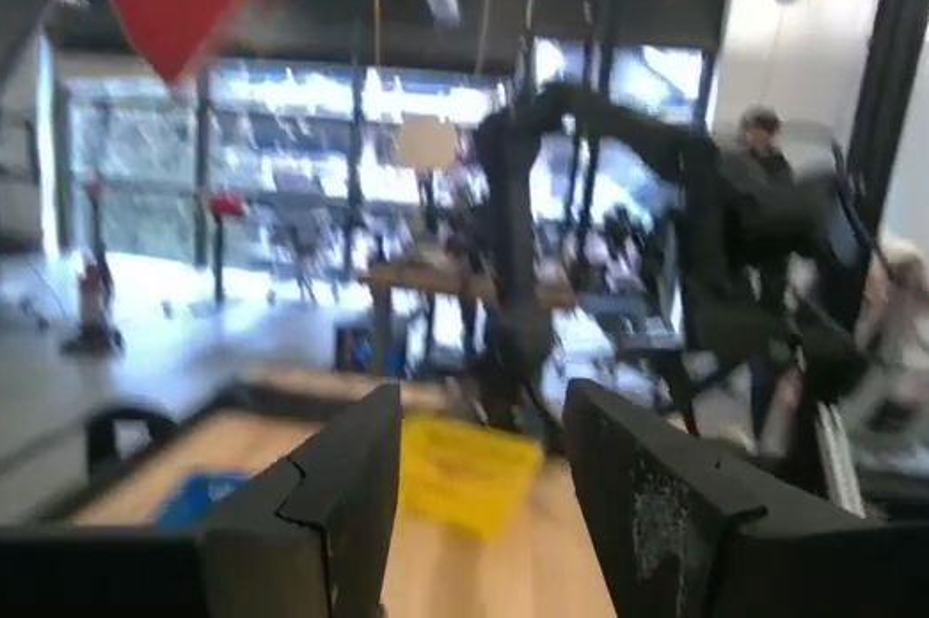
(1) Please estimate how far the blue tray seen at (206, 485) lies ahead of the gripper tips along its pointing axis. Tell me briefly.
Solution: The blue tray seen at (206, 485): 12.0 inches.
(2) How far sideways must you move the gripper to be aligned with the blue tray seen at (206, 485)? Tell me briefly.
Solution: 8.1 inches to the left, more or less.
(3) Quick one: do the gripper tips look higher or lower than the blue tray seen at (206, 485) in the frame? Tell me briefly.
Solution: The gripper tips are higher in the frame.
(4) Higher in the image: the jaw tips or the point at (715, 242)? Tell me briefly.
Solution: The point at (715, 242) is higher in the image.
